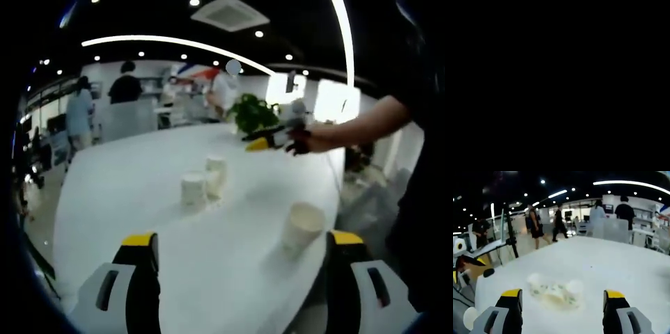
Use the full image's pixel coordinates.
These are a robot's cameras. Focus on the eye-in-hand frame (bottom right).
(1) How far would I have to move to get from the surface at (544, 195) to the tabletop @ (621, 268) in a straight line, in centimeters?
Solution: 509.9 cm
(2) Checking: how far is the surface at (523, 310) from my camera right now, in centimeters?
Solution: 20.2 cm
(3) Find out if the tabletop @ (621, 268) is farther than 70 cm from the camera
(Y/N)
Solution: N
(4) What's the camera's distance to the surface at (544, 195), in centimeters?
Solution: 399.3 cm
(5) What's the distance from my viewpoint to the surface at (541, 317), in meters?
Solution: 0.183 m
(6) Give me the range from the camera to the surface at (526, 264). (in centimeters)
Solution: 49.7 cm
